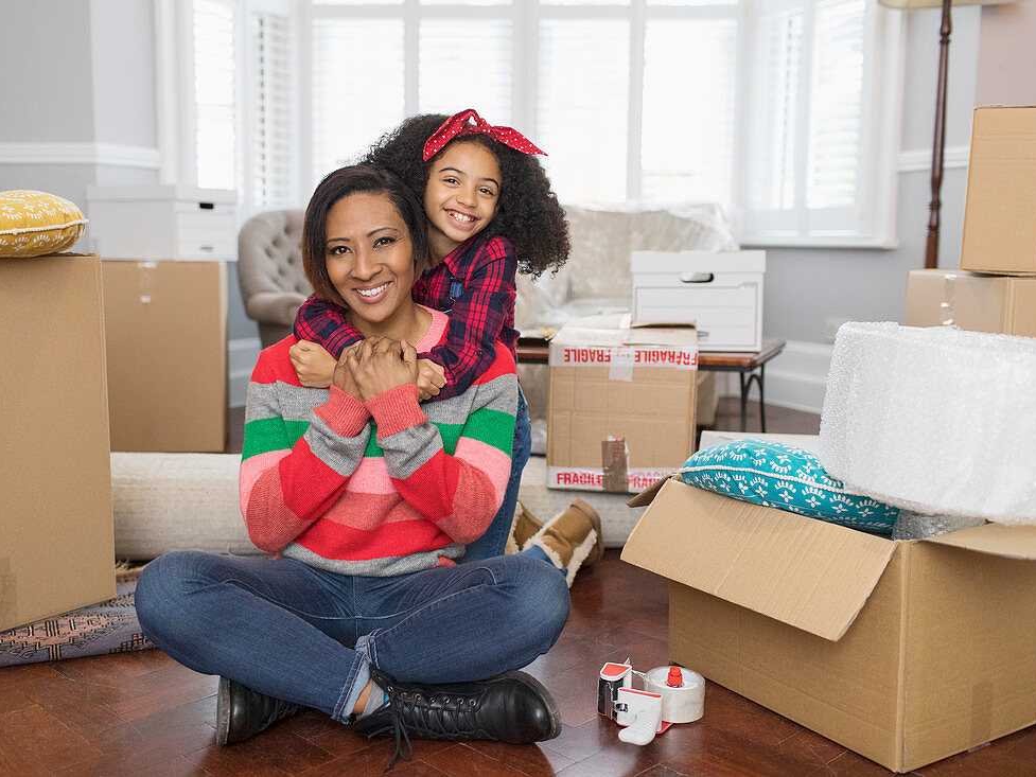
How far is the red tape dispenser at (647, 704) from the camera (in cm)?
158.4
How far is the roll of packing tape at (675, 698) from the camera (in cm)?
158.6
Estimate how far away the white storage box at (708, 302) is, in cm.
280.3
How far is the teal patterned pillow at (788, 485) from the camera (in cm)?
154.6
